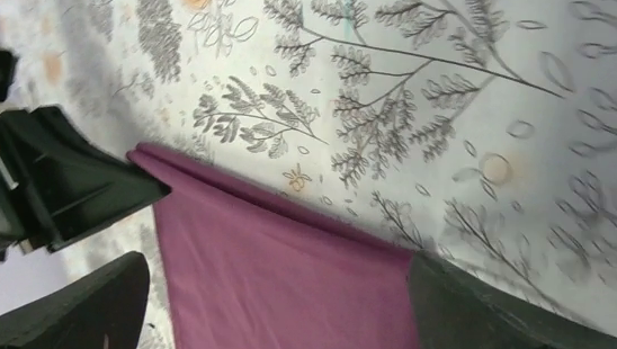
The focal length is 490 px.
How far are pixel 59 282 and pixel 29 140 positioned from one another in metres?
0.626

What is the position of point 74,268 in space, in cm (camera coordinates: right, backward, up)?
(-38.1, -76.3, -15.3)

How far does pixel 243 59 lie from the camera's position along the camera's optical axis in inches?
8.76

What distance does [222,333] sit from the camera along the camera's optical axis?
0.327 meters

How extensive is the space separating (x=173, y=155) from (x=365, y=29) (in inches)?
7.17

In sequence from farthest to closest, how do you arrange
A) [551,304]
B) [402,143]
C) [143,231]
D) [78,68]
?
1. [78,68]
2. [143,231]
3. [402,143]
4. [551,304]

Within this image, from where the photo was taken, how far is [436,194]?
15.7cm

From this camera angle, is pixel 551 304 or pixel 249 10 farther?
pixel 249 10

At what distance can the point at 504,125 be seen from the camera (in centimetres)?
13.3

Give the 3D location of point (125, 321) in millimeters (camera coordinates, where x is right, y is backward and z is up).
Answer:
(-48, -123, -38)

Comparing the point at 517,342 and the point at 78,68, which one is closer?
the point at 517,342

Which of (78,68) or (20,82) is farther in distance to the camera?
(20,82)

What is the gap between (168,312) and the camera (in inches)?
16.16

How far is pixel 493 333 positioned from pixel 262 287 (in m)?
0.188

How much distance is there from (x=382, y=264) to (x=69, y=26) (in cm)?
37.9

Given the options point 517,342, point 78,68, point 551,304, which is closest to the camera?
point 517,342

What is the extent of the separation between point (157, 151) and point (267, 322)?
0.453ft

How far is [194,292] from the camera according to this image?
0.347 metres

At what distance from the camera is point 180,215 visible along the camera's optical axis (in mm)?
327

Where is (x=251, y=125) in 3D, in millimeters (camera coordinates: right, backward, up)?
(-27, -231, 23)

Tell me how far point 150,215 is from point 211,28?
0.196 meters

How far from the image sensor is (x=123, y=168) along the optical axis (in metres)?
0.322

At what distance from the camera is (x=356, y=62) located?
0.556ft
